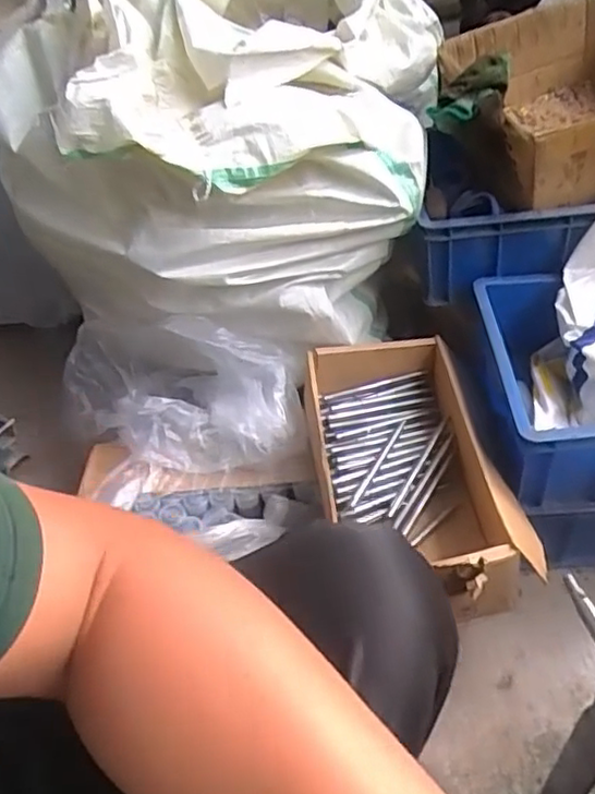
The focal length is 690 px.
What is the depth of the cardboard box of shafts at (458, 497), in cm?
86.1
